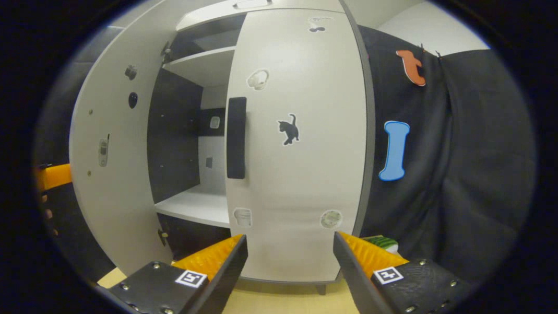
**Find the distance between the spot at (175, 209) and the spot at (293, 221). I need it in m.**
0.299 metres

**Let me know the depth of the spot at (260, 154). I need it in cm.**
Around 27.5 centimetres.

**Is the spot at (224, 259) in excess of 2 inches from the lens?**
Yes

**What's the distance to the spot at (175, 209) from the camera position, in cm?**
34.6 centimetres.

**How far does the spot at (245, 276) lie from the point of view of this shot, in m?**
It's roughly 0.322 metres from the lens.

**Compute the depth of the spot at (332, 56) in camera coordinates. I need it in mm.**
Roughly 244 millimetres.

